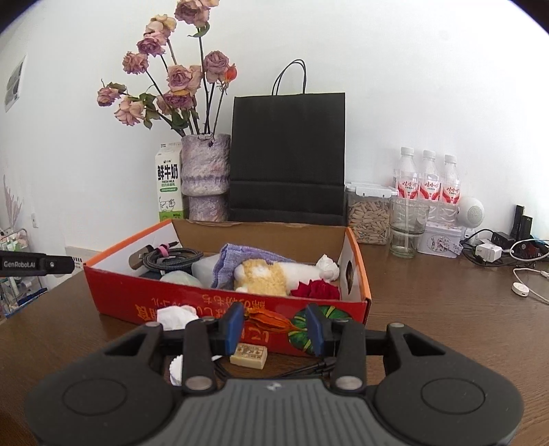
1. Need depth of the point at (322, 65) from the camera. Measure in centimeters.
51.6 centimeters
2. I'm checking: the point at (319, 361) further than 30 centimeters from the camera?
nope
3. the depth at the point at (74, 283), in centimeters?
35.0 centimeters
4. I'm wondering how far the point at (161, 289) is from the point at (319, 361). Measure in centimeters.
16.5 centimeters
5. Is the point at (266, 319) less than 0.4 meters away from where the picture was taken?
yep
